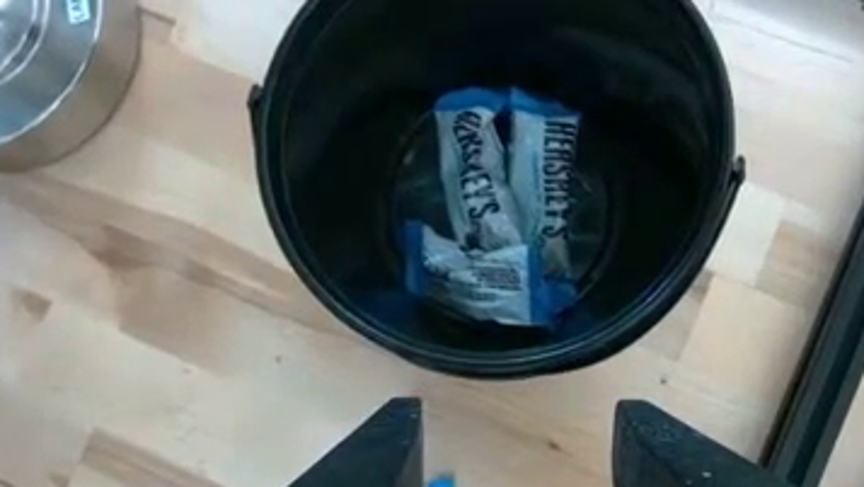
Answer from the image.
distance, fingertips to the black cup at [499, 144]:
0.250 metres
